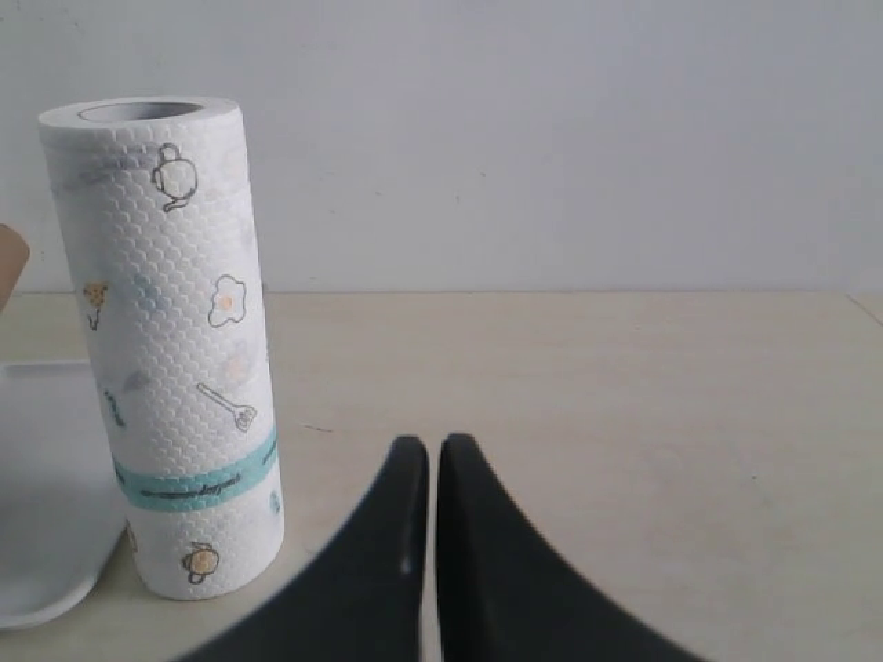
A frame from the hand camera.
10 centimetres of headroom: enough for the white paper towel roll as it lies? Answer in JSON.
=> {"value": false}
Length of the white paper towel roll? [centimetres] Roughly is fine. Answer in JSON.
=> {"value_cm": 26}
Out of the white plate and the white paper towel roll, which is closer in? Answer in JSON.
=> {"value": "white paper towel roll"}
